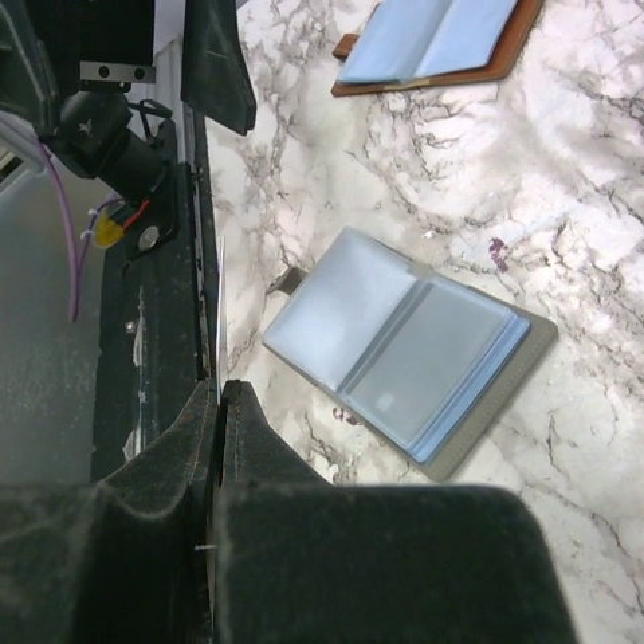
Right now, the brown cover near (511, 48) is 35.4 cm from the gripper tips.
